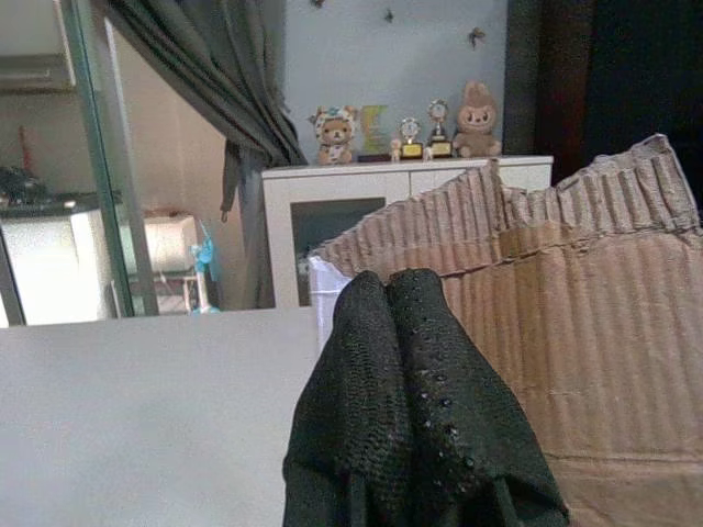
- closest between the point at (x=638, y=342) and the point at (x=297, y=248): point at (x=638, y=342)
- the point at (x=129, y=204) z distance from camera (cm): 130
- camera-to-point at (x=67, y=508) distance (cm): 30
